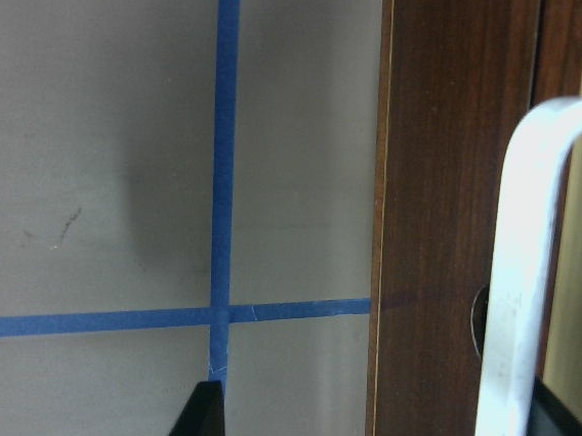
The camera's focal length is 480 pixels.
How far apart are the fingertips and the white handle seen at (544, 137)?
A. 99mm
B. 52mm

A

